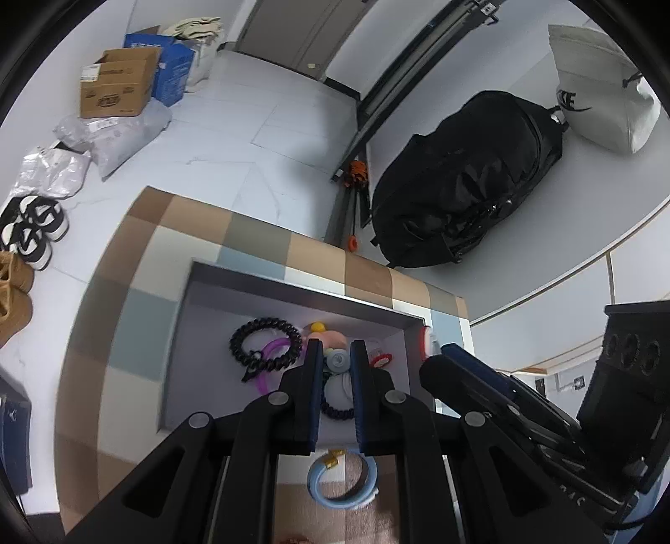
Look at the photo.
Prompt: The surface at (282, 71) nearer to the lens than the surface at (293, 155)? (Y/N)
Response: N

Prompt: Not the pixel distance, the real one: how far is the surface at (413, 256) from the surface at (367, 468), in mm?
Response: 406mm

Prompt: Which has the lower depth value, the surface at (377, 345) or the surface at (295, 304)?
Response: the surface at (295, 304)

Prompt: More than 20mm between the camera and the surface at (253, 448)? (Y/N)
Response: Y

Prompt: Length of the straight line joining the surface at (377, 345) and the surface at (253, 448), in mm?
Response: 187mm

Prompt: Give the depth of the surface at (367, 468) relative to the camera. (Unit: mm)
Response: 178mm

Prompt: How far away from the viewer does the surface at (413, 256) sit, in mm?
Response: 498mm

